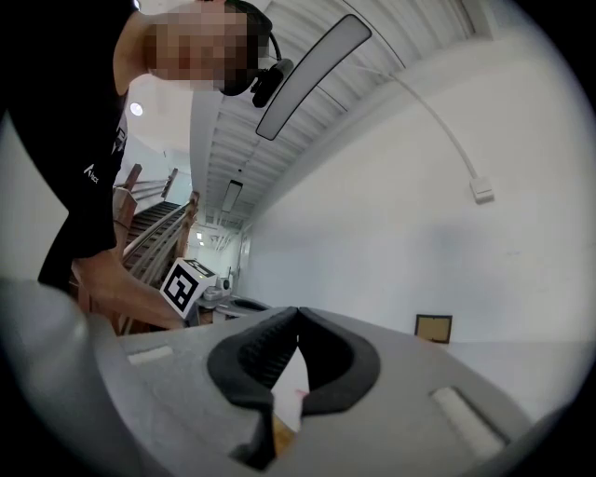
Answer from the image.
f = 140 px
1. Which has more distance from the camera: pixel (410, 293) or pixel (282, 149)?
Pixel (282, 149).
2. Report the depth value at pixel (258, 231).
284 cm.
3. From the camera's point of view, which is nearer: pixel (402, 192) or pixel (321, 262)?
Pixel (402, 192).
